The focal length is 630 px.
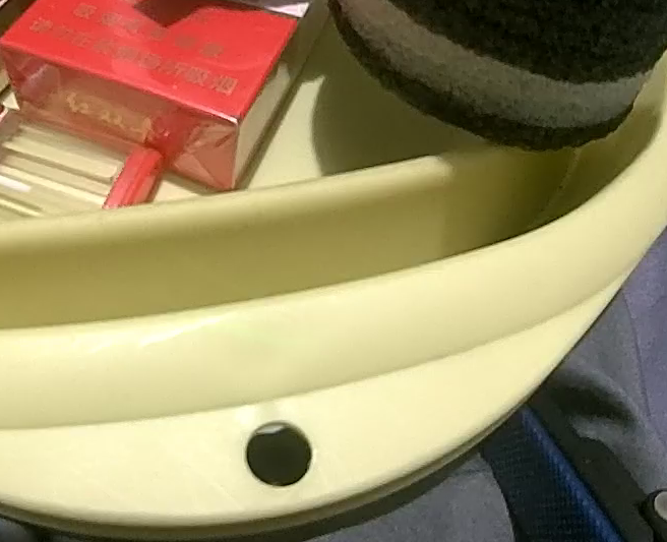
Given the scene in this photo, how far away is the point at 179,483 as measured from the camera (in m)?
0.06

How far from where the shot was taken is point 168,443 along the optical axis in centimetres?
6.5

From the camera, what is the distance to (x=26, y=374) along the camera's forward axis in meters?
0.06

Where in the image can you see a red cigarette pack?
(156, 75)

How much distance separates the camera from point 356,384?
7.0cm

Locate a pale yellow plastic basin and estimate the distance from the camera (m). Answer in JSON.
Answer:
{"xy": [54, 370], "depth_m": 0.062}

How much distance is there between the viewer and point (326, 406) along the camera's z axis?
6.9cm

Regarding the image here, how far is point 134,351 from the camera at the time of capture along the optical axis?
6.4 cm

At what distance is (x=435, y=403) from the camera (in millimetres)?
72

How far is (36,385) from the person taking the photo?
0.06m
